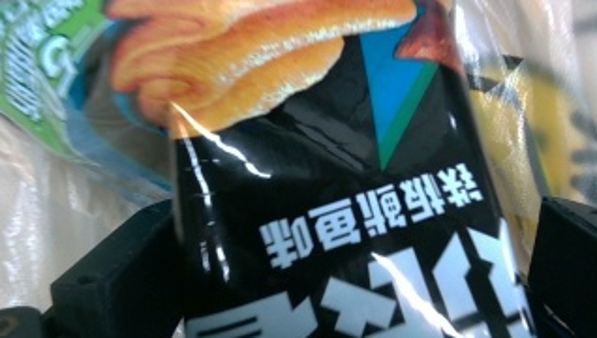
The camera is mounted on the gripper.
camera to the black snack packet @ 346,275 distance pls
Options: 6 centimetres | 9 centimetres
6 centimetres

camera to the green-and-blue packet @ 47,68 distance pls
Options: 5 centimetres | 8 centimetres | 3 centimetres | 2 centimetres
8 centimetres

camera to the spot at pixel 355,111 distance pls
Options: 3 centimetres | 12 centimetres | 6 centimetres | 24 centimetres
6 centimetres

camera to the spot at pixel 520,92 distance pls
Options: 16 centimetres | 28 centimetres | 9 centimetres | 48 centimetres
16 centimetres

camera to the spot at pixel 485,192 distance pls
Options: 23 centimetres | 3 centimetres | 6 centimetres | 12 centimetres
6 centimetres

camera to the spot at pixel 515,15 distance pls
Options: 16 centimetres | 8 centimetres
16 centimetres

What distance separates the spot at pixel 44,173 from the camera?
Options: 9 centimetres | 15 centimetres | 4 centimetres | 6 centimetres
15 centimetres

